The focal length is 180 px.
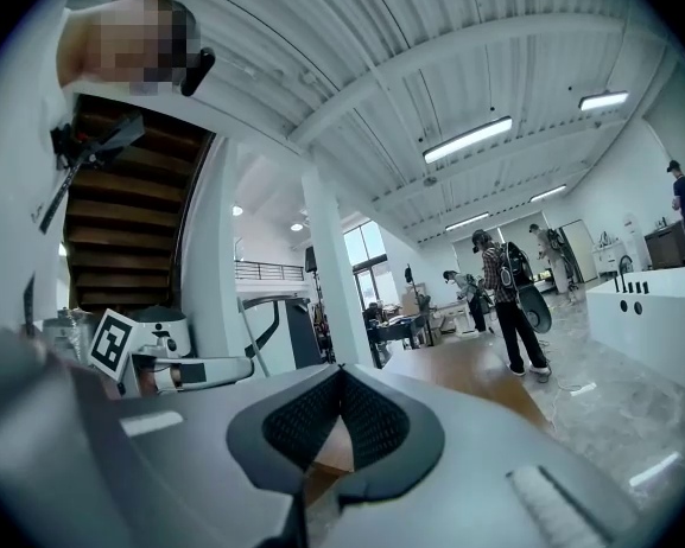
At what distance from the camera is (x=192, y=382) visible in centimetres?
12.2

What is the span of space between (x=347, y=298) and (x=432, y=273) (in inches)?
203.17

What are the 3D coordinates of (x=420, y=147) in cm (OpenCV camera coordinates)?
(101.9, -165.0, 195.1)

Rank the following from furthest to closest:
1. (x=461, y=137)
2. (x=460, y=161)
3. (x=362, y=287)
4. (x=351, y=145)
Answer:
1. (x=362, y=287)
2. (x=460, y=161)
3. (x=351, y=145)
4. (x=461, y=137)

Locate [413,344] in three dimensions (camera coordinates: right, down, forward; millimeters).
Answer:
(700, 693, 1622)

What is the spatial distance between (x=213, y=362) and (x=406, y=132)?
2272 millimetres

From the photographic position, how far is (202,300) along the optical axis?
1.160m

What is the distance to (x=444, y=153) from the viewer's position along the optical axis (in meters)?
1.662

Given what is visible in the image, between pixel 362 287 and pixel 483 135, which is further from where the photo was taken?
pixel 362 287

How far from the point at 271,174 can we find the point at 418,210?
4061mm

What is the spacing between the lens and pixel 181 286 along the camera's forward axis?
1.982 meters

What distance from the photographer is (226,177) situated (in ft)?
3.539

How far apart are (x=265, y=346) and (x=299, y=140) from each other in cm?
184.5

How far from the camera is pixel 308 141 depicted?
4.852ft

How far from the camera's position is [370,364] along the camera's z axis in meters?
1.407

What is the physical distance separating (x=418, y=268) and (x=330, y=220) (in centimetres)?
513.7

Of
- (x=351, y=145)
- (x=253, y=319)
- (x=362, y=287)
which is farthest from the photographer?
(x=362, y=287)

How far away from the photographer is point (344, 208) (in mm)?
6755

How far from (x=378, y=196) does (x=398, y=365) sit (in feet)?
9.323

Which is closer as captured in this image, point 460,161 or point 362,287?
point 460,161

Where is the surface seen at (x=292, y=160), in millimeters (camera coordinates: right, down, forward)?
(-499, -1143, 1597)

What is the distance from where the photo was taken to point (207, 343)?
3.606 ft
